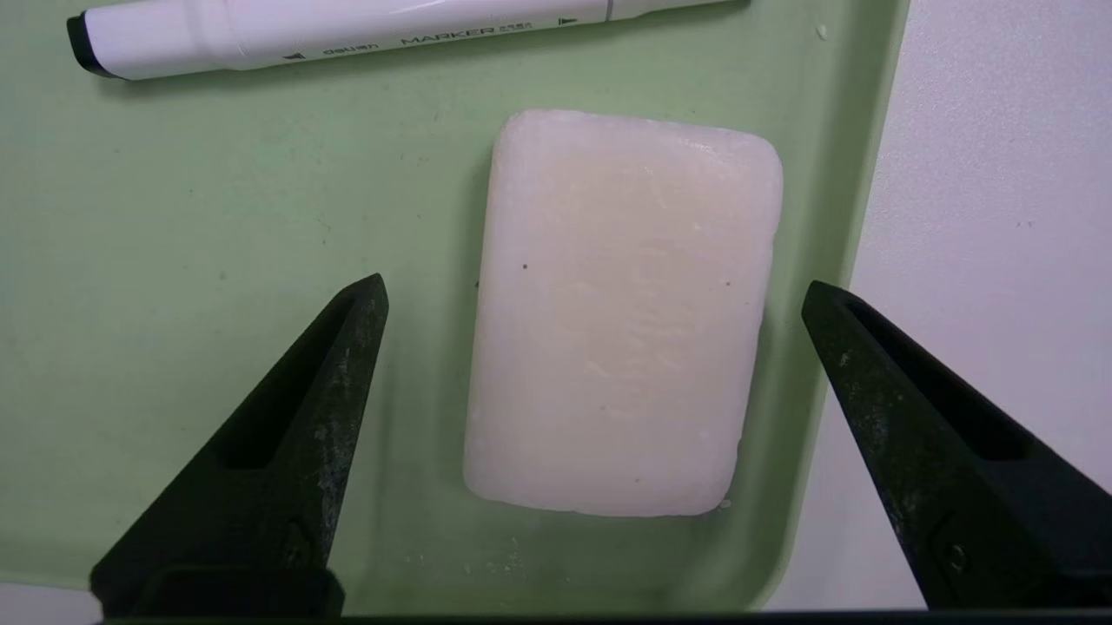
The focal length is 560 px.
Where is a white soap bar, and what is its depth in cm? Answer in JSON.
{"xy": [622, 313], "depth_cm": 11.5}
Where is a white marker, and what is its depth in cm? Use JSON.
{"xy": [347, 29], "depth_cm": 12.0}
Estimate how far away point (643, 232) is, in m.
0.113
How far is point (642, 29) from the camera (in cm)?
13.2
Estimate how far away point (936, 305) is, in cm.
14.4
